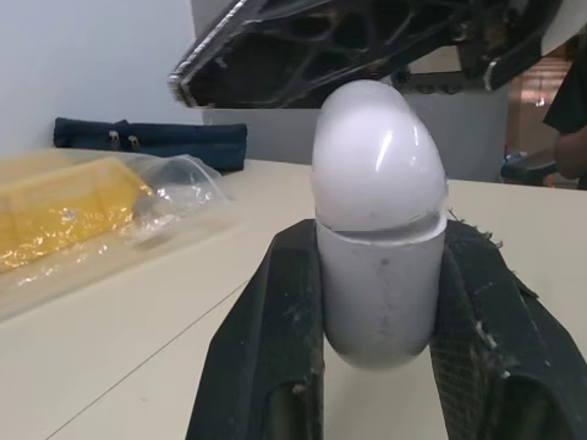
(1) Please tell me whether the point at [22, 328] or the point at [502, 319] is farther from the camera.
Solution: the point at [22, 328]
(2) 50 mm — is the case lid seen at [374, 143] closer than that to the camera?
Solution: nope
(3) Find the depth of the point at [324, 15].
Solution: 89 mm
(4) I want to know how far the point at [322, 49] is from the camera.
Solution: 92 mm
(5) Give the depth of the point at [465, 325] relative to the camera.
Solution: 64 mm
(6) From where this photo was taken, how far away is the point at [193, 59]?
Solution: 87 mm
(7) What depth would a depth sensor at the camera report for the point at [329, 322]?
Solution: 80 mm
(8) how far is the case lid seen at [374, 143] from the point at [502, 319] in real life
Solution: 30 mm
